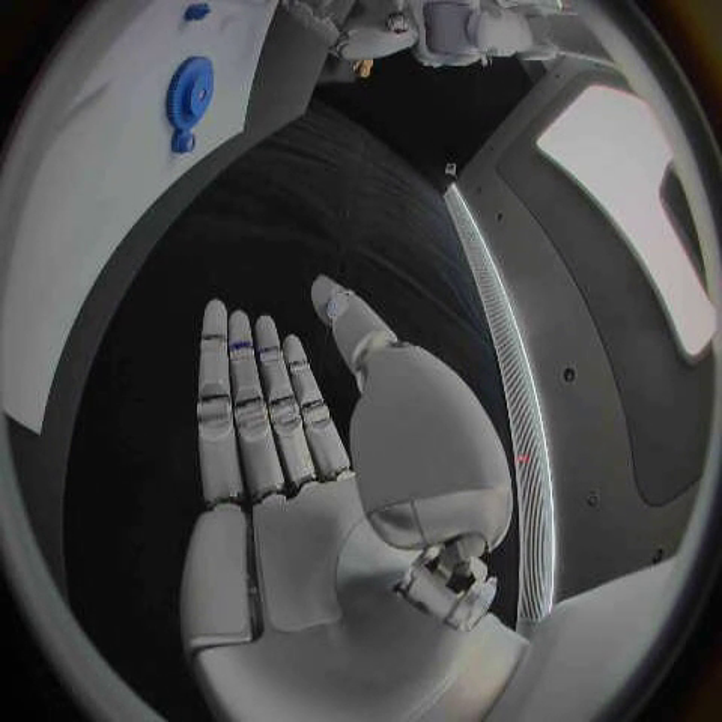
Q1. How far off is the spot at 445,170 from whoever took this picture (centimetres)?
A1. 230.5 centimetres

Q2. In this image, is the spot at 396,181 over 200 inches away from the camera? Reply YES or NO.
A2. NO

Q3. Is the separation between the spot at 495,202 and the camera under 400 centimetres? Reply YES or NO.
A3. YES

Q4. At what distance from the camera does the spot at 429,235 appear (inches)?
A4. 63.5 inches

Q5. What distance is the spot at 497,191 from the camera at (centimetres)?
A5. 161.6 centimetres

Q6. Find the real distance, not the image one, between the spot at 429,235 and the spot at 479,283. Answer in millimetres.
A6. 692 millimetres

